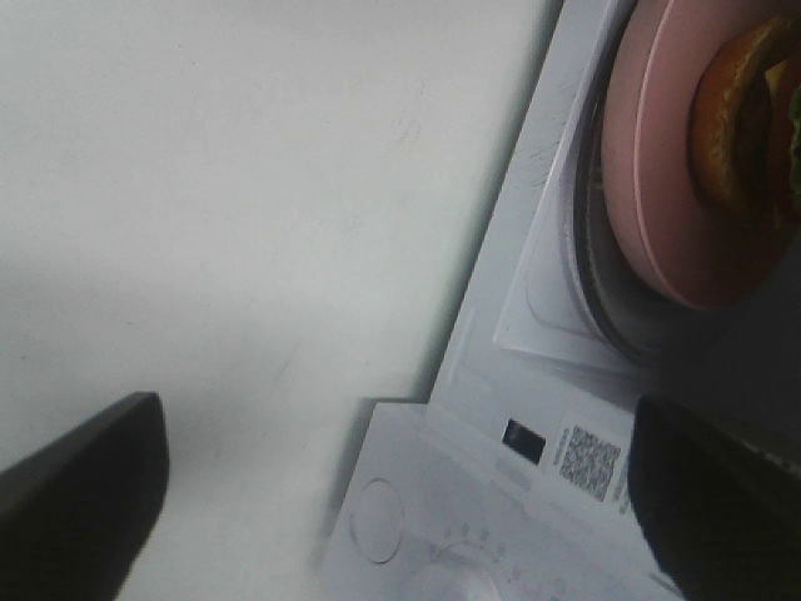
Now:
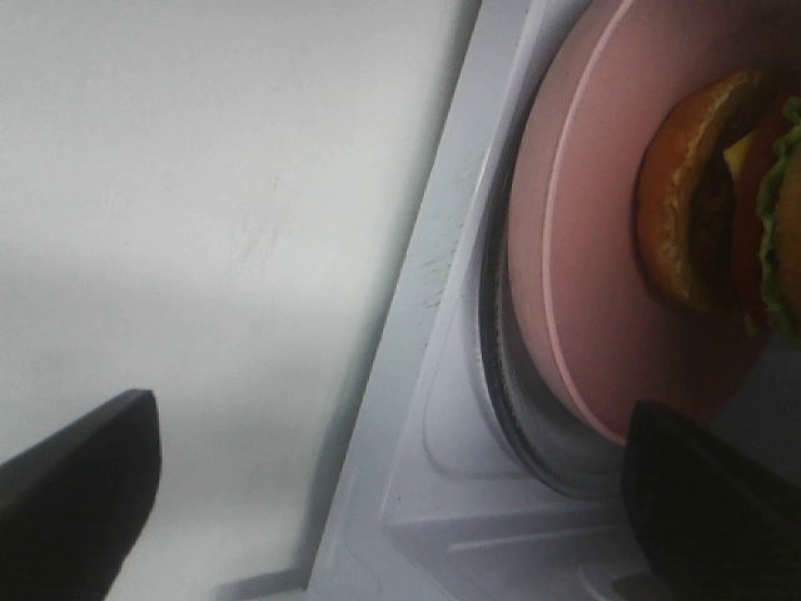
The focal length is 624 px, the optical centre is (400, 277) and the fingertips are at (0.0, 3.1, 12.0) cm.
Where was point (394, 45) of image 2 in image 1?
out of view
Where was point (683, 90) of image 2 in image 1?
[731, 32]
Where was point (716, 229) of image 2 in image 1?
[756, 136]
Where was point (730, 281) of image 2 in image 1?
[763, 181]
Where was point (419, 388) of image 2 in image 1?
[525, 251]
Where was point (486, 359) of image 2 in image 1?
[576, 237]
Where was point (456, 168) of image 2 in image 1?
[559, 81]
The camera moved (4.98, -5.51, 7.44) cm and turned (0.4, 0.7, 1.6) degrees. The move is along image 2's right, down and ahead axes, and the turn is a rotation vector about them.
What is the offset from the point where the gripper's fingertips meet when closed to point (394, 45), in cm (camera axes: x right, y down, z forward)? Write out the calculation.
Match in image 1: out of view, so can't triangulate
Depth by eye ≈ 24.6 cm
Right of the camera = (x - centre x) × depth / focal length = (394 - 400) × 24.6 / 624 = -0.2 cm
Down from the camera = (y - centre y) × depth / focal length = (45 - 277) × 24.6 / 624 = -9.1 cm
From the fingertips = (right, down, depth) - fingertips = (-0.2, -9.1, 24.6) - (0.0, 3.1, 12.0) = (-0.2, -12.2, 12.6) cm
If I closed now, would that point be between the fingertips? no
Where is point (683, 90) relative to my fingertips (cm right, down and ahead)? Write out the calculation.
Match in image 1: (731, 32)
Lens distortion: small
Corrected for the turn = (731, 32) rotated by (-0.4, -0.7, -1.6) degrees = (714, 30)
Disparity in y = 30 - 90 = -60 px
Pixels from centre = 30 - 277 = -247 px
Depth = (focal length × move down - pixels from centre × move ahead) / disparity = (624 × (-5.51) - (-247) × 7.44) / (-60) = (-3438.24 - (-1837.68)) / (-60) = -1600.56 / (-60) = 26.7 cm
Right of the camera = (x - centre x) × depth / focal length = (683 - 400) × 26.7 / 624 = 12.1 cm
Down from the camera = (y - centre y) × depth / focal length = (90 - 277) × 26.7 / 624 = -8.0 cm
From the fingertips = (right, down, depth) - fingertips = (12.1, -8.0, 26.7) - (0.0, 3.1, 12.0) = (12.1, -11.1, 14.7) cm
If I closed now, would that point be between the fingertips? no
